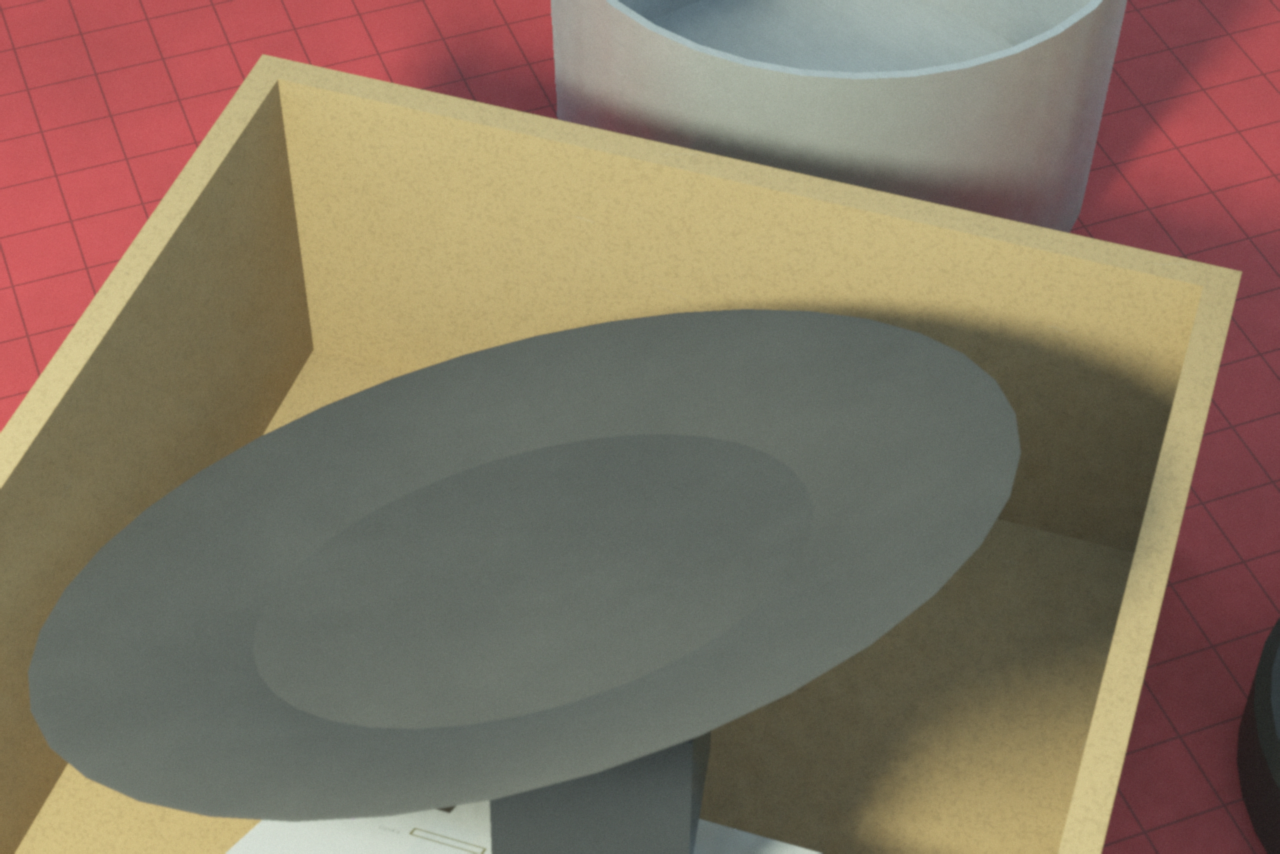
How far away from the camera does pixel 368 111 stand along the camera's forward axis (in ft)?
2.445

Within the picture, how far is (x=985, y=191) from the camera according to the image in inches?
31.80

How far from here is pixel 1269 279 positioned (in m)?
0.863

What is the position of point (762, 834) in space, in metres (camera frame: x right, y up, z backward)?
(0.035, -0.116, -0.703)

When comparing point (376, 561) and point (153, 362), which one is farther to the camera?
point (153, 362)

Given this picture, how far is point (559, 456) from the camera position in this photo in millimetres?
673

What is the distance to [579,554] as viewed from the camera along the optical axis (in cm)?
61.6

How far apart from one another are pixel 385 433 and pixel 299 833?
138 millimetres

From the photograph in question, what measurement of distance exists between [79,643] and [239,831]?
0.366 ft

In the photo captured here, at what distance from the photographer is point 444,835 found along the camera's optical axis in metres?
0.613

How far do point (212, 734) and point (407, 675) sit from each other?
48 mm

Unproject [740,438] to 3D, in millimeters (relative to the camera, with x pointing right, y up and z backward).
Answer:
(27, -3, -654)

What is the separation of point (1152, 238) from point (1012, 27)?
113 mm

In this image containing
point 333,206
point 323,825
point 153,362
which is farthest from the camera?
point 333,206

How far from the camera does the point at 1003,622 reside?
29.75 inches

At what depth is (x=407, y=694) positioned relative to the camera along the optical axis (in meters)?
0.572

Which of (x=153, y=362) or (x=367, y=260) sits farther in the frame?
(x=367, y=260)

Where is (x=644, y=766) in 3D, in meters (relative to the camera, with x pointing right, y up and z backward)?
(0.001, -0.079, -0.577)

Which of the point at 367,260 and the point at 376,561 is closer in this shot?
the point at 376,561

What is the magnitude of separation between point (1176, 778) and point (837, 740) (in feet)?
0.326

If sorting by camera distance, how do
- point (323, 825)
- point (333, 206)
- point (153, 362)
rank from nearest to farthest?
1. point (323, 825)
2. point (153, 362)
3. point (333, 206)

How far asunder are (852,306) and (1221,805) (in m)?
0.181

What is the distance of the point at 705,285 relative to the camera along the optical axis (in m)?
0.752
